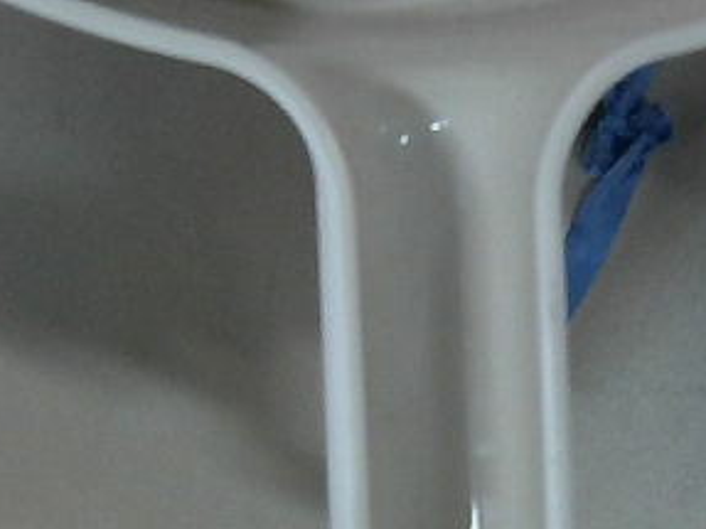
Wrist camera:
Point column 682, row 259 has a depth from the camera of 0.233 m.
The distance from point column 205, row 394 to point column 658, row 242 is 0.098 m.
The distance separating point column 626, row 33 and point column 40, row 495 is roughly 0.155 m.
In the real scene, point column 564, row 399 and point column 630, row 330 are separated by 0.082 m, point to point.
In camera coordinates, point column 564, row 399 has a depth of 0.159 m.
